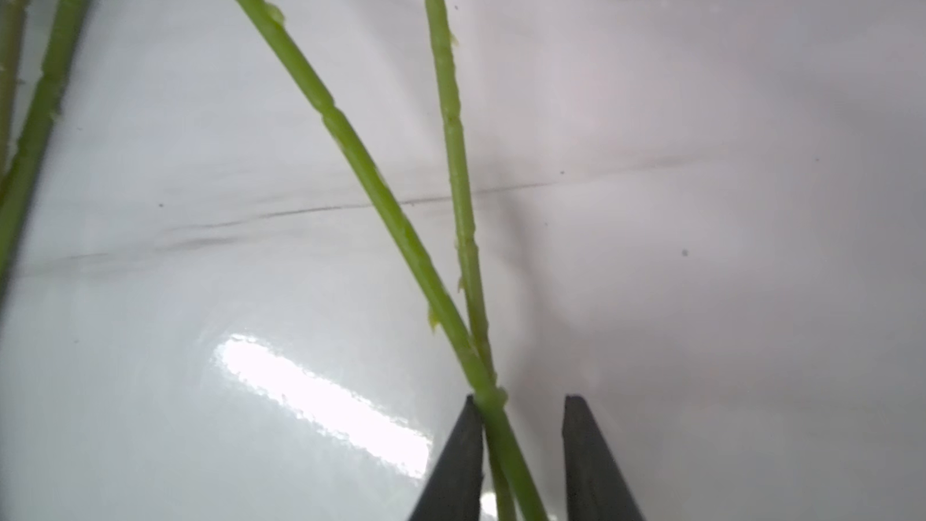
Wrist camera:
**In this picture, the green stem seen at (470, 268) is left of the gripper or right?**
left

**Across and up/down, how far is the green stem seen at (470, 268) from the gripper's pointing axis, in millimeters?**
15 millimeters left, then 26 millimeters up

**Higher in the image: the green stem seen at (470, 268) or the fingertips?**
the green stem seen at (470, 268)

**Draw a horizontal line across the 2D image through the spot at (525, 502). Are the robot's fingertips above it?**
yes

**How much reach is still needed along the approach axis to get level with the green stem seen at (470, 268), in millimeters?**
about 28 millimeters

